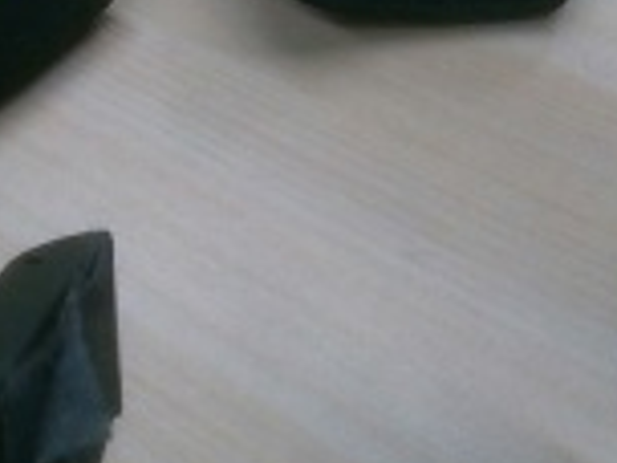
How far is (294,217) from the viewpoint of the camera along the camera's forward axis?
0.519 feet

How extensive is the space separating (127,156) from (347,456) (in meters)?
0.07

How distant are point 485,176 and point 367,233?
0.02 metres

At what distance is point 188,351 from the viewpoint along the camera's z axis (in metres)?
0.15

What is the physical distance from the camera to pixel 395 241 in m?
0.15

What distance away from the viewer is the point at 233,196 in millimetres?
162

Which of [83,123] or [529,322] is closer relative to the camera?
[529,322]

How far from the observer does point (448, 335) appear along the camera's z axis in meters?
0.14

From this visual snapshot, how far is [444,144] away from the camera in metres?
0.16

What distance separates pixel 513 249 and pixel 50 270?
8.6cm

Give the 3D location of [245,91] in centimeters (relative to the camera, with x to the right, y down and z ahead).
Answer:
(-1.2, -2.8, 17.4)

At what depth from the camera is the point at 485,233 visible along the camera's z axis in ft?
0.50

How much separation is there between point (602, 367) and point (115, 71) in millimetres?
110

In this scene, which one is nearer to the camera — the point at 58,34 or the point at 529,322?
the point at 529,322

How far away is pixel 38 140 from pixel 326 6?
0.06m

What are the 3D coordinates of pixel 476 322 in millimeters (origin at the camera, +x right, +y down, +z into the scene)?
(27, 15, 144)

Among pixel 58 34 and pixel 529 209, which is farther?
pixel 58 34

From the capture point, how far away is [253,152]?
0.17 m

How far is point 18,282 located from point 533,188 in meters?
0.10

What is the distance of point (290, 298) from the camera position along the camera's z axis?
150 mm

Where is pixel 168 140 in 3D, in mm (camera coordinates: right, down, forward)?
(-27, -18, 170)
